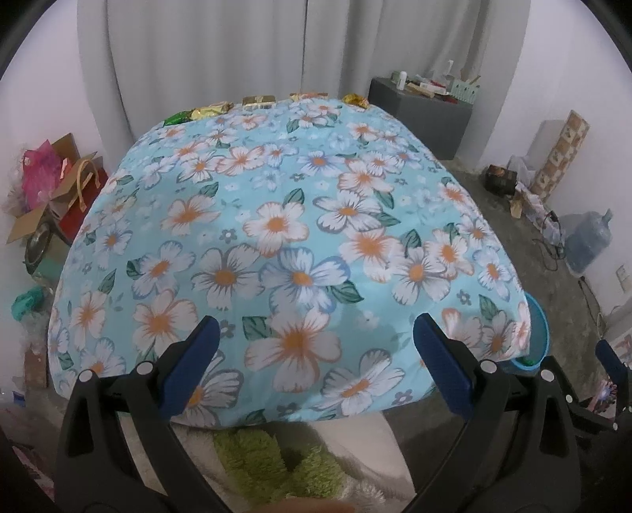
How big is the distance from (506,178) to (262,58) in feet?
4.83

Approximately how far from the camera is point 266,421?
0.15 m

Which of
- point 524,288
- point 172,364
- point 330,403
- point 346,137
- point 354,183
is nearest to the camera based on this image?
point 172,364

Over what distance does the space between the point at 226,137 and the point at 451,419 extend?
2.933 feet

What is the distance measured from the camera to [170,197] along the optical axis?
0.26m

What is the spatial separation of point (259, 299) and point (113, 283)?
165 mm

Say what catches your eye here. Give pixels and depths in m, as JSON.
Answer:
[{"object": "floral blue cloth", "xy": [300, 221], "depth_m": 0.245}]

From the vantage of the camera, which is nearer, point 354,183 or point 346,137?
point 354,183

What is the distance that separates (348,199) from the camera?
0.890ft

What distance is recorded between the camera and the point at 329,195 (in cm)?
27.3

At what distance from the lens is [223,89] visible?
34.68 inches

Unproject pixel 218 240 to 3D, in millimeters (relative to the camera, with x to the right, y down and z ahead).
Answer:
(-97, -11, 225)

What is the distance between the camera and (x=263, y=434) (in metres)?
0.14

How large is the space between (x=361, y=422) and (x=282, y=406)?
120 millimetres

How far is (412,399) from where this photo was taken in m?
0.17

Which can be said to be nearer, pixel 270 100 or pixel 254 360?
pixel 254 360

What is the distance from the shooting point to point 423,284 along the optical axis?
207 millimetres

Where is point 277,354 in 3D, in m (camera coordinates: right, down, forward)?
(-0.029, 0.074, 0.164)
